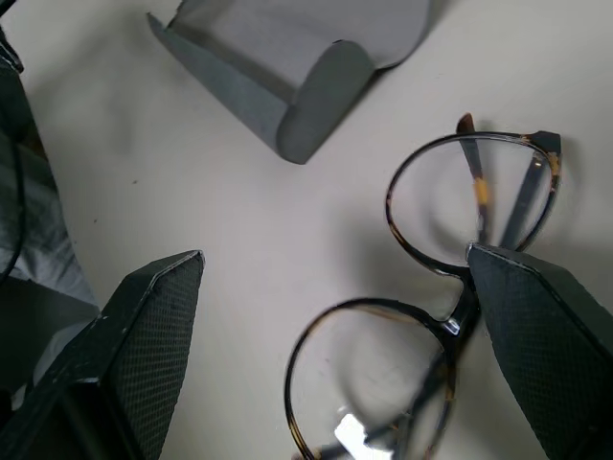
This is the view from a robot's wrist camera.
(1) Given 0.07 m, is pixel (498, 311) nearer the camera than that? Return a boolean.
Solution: false
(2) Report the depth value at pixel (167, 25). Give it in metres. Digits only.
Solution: 0.307
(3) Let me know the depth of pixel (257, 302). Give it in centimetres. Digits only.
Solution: 16.4
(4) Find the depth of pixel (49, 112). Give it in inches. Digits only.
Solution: 14.1
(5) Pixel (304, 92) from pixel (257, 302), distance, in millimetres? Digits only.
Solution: 93
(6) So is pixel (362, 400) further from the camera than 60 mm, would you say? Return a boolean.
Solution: true
